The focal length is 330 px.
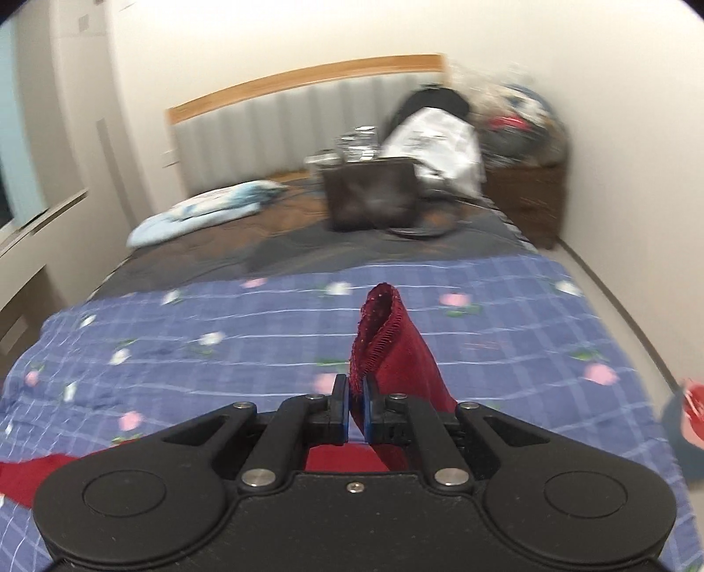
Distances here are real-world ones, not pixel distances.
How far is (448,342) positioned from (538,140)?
53.71 inches

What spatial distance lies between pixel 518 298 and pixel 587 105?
4.512 ft

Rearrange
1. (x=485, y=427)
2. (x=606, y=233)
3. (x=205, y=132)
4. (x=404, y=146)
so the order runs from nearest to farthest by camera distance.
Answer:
(x=485, y=427)
(x=404, y=146)
(x=606, y=233)
(x=205, y=132)

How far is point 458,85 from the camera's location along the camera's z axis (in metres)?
1.31

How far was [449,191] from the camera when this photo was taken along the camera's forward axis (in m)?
0.93

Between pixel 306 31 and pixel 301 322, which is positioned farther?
pixel 306 31

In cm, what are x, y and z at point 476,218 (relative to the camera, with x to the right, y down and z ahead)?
(36.4, -25.9, 92.3)

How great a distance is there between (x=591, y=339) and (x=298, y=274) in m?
0.66

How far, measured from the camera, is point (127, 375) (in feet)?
1.79

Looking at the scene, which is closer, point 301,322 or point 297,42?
point 301,322

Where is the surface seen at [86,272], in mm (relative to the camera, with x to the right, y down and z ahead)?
(-1439, -168, 1318)

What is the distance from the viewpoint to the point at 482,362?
0.47 meters

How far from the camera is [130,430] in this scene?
1.463 ft

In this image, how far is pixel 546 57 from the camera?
4.060 ft

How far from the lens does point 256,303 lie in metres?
0.67

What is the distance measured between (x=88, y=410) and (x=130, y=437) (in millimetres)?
164

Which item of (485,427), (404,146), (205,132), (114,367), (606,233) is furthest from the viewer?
(205,132)

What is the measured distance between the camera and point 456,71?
4.248ft

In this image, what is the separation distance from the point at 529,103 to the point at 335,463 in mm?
1660

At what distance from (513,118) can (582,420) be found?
1423 mm

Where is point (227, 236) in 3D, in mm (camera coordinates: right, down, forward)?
(-466, -247, 1116)

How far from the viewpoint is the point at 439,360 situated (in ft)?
1.59

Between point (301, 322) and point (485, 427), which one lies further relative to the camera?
point (301, 322)
